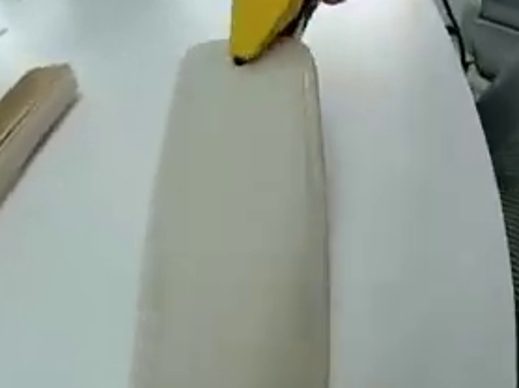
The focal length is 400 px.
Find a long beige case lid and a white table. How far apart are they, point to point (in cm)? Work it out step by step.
Long beige case lid: at (232, 271), depth ~ 10.7 cm
White table: at (66, 364), depth ~ 14.6 cm
Difference across the image ~ 7.9 cm
Depth difference = 14.6 - 10.7 = 3.9 cm
Straight-line distance = sqrt(difference across the image**2 + depth difference**2) = sqrt(7.9**2 + 3.9**2) = 8.8 cm
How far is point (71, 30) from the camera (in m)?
0.366
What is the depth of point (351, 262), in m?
0.161
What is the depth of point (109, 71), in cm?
28.3
